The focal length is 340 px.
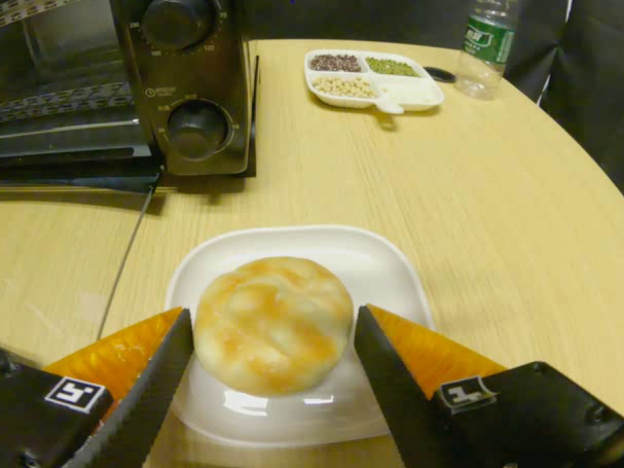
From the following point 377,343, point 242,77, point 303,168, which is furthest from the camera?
point 303,168

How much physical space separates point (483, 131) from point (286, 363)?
33.0 cm

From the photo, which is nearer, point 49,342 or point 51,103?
point 49,342

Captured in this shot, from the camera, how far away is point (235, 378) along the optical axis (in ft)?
0.412

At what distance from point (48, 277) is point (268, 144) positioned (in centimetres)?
22.3

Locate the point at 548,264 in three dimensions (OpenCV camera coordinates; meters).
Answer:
(0.184, 0.036, 0.209)

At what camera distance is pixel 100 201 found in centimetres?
22.9

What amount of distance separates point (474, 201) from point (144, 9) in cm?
27.4

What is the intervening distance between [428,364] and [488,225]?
6.70 inches

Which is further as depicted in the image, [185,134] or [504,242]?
[504,242]

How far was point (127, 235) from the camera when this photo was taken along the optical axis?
0.212 meters

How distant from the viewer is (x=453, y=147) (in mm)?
294

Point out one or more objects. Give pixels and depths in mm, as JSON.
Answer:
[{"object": "plate", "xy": [379, 262], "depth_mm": 206}, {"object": "table", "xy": [498, 221], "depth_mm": 236}]

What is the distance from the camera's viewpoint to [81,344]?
0.510ft

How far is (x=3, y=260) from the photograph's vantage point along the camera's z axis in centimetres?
17.9

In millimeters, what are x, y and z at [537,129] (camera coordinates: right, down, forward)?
(292, -133, 331)

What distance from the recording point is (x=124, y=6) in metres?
0.110

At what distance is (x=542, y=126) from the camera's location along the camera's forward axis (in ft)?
1.105
